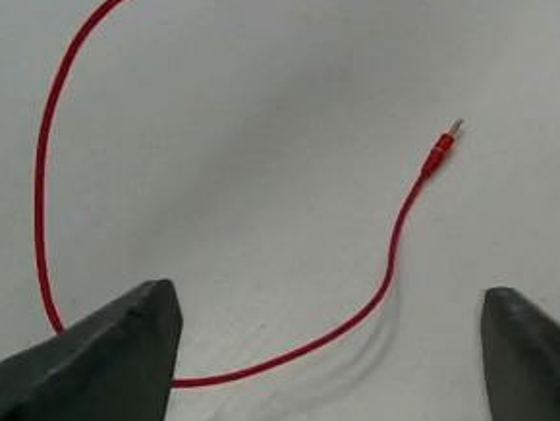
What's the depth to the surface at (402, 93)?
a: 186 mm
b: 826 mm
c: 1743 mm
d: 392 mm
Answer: d
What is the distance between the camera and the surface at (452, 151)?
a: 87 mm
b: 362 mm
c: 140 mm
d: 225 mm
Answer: b
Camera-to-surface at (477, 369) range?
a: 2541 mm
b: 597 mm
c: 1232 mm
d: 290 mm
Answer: d
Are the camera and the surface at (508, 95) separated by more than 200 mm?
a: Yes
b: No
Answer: a
